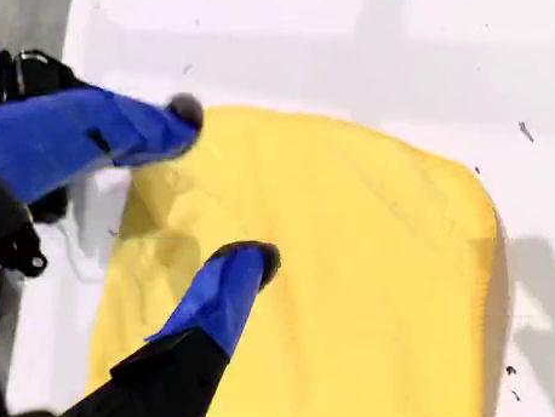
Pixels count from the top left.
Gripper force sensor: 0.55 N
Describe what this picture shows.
Two blue-covered gripper fingers with dark tips are over a yellow cloth lying on a white surface with small dark marks.
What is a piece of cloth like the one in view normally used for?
It is normally used for wiping or drying surfaces.
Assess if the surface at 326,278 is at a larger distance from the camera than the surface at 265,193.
no
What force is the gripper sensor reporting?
0.55 N
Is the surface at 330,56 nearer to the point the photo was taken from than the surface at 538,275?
no
